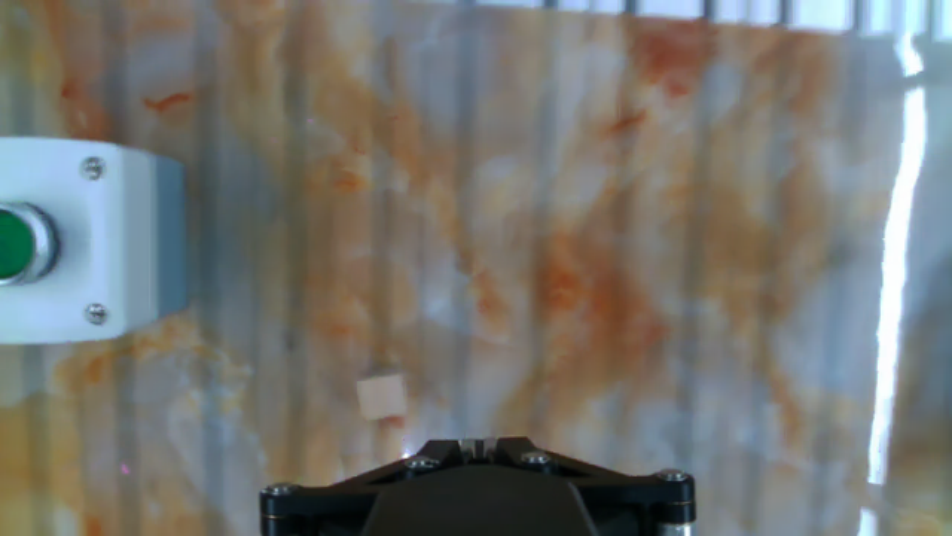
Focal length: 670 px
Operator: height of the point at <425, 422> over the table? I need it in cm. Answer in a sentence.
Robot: Its height is 0.0 cm.
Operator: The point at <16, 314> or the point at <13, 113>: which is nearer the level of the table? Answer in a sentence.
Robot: The point at <13, 113> is lower.
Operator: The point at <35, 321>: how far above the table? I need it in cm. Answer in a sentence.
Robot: It's 7.4 cm up.
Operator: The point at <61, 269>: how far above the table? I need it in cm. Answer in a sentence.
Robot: It's 7.5 cm up.
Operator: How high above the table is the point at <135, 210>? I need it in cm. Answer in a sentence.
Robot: It's 6.2 cm up.
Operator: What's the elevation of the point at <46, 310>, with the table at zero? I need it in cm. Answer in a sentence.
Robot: Its height is 7.4 cm.
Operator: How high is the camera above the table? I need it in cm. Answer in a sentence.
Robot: The camera is at 35.1 cm.
